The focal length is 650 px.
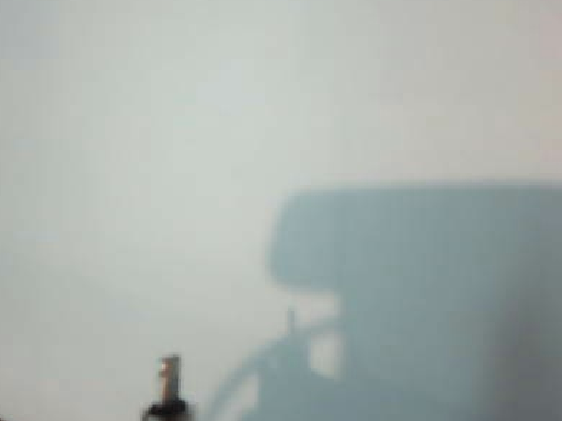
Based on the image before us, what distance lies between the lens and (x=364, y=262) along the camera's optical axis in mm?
169

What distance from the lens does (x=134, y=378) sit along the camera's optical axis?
20.3 centimetres

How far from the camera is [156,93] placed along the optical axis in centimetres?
18.8

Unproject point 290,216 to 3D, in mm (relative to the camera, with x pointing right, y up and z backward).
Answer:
(2, -2, -176)

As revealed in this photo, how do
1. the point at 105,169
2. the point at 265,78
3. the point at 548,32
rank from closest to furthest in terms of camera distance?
the point at 548,32 < the point at 265,78 < the point at 105,169

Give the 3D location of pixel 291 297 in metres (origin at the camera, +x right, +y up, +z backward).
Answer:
(0.003, -0.024, -0.178)

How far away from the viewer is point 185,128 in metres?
0.185

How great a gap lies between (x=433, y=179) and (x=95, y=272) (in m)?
0.109

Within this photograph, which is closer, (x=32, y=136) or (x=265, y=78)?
(x=265, y=78)

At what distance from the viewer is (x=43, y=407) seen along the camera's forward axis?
0.719 ft

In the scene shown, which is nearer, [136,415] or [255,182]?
[255,182]

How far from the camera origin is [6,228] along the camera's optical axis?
0.218 metres

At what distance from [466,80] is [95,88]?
10.9 cm

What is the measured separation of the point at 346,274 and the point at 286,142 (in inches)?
1.51

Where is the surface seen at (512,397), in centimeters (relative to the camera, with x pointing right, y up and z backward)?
(5.4, -4.4, -15.9)

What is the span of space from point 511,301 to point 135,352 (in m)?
0.111

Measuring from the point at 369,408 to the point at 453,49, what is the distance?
9.3 centimetres

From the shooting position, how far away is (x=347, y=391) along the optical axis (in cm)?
17.5

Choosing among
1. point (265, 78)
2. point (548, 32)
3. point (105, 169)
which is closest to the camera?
point (548, 32)

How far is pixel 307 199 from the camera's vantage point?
173 mm

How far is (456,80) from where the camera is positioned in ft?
0.509

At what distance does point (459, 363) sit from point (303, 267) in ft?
0.148

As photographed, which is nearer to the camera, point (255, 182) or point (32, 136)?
point (255, 182)
